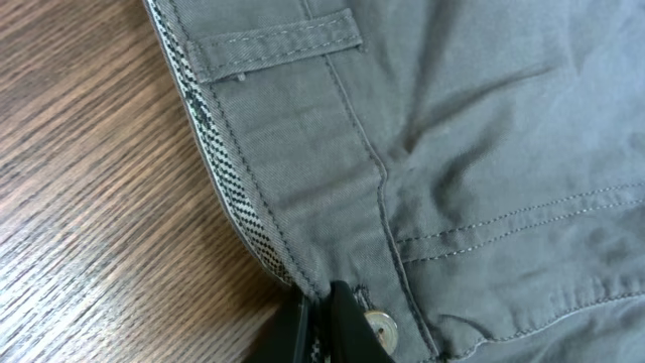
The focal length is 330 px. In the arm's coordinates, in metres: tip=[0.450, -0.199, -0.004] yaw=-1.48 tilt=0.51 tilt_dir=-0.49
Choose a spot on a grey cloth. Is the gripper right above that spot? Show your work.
Grey cloth: at (424, 125)
Spot straight below the gripper: (310, 285)
Offset right in the picture ~ 0.040 m
Offset up in the picture ~ 0.053 m
Picture right, in the arm's axes = (cos(yaw), sin(yaw)) = (cos(-1.48), sin(-1.48)) = (0.091, -0.996)
Picture up, in the arm's axes = (-sin(yaw), cos(yaw)) = (0.996, 0.091)
Move = offset right * picture right + offset up * picture up = 0.040 * (0.091, -0.996) + 0.053 * (0.996, 0.091) = (0.056, -0.035) m
New position = tip + move = (0.450, -0.199) + (0.056, -0.035) = (0.506, -0.234) m
Distance to move = sqrt(0.056**2 + (-0.035)**2) = 0.066 m
Lined up (within 0.02 m)? 0.066 >= 0.02, so no
